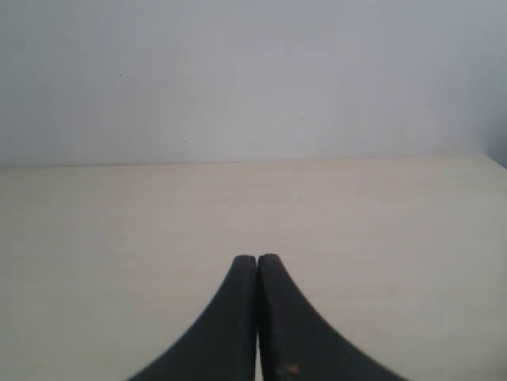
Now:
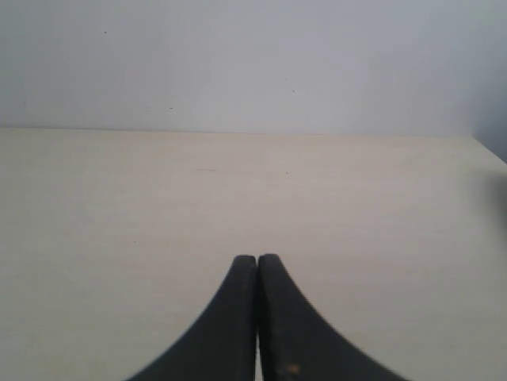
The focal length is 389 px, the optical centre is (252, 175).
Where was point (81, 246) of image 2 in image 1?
[104, 281]
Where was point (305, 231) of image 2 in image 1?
[321, 256]
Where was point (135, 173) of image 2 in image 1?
[152, 205]
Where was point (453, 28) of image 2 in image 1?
[456, 46]
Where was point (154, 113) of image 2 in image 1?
[169, 145]
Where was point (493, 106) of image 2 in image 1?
[503, 120]
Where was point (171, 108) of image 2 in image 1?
[184, 139]
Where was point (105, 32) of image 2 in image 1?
[120, 72]
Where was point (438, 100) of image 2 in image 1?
[447, 117]
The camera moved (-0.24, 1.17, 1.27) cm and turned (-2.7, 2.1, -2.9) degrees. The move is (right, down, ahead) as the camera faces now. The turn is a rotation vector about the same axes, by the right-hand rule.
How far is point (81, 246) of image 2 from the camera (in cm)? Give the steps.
In image 1: (104, 281)
Lens distortion: small
Without the rotation = (104, 281) rotated by (2.7, -2.1, 2.9) degrees = (84, 255)
Shift in y = 255 − 246 = 9 px, too small to triangulate
Estimated depth ≈ 42.7 cm
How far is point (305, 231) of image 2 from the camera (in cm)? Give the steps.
In image 1: (321, 256)
Lens distortion: small
Without the rotation = (321, 256) rotated by (2.7, -2.1, 2.9) degrees = (302, 240)
Shift in y = 240 − 231 = 9 px, too small to triangulate
Estimated depth ≈ 46.3 cm
